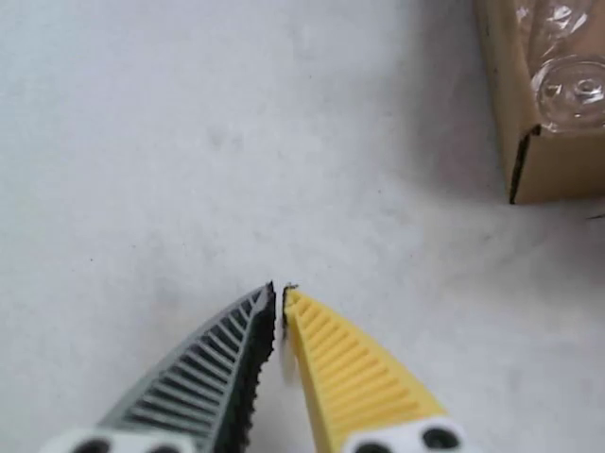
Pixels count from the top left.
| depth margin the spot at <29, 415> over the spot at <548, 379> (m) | 0.068 |
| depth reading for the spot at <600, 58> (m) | 0.156 |
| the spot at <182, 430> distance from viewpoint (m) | 0.081 |
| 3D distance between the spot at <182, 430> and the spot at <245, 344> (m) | 0.028 |
